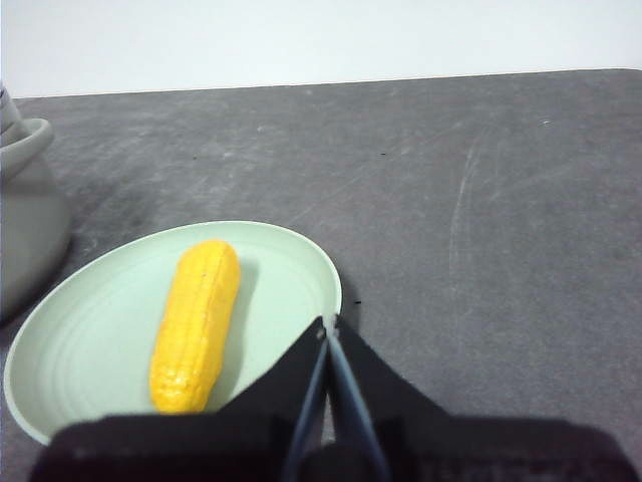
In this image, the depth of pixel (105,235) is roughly 0.42 meters.
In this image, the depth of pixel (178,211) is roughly 0.45 meters.
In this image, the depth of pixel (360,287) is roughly 0.33 meters.
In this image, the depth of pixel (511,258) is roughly 0.34 meters.
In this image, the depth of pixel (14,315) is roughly 0.33 meters.
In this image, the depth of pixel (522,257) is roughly 0.34 meters.
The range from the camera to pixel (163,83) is 0.82 meters.
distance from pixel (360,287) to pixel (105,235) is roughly 0.25 meters
